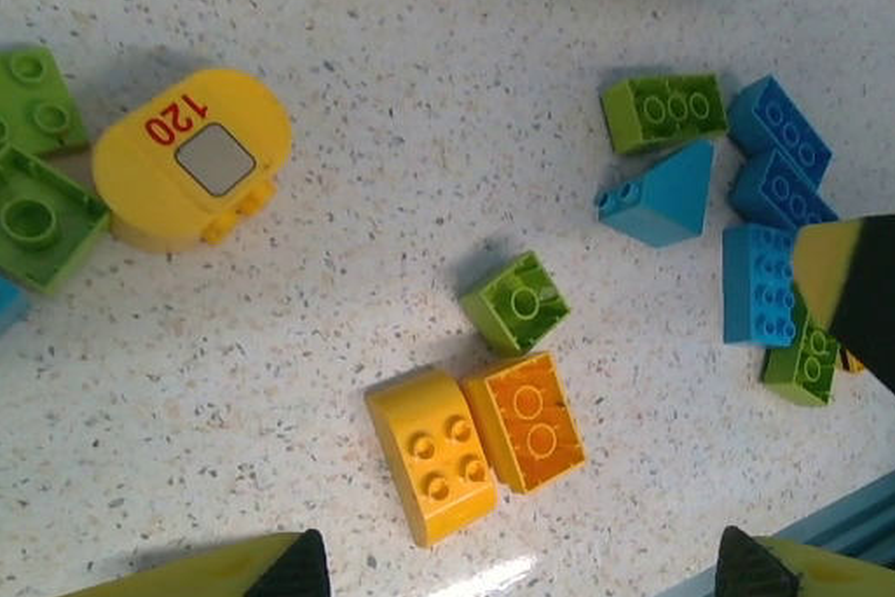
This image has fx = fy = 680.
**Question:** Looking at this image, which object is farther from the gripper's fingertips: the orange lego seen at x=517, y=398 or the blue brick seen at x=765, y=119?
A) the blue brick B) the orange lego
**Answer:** A)

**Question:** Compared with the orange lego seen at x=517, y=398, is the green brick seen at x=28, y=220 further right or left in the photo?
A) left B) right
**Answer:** A)

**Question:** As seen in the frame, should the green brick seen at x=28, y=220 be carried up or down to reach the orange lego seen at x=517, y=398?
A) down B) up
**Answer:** A)

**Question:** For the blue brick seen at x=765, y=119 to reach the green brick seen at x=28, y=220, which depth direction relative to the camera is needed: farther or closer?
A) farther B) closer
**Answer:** B)

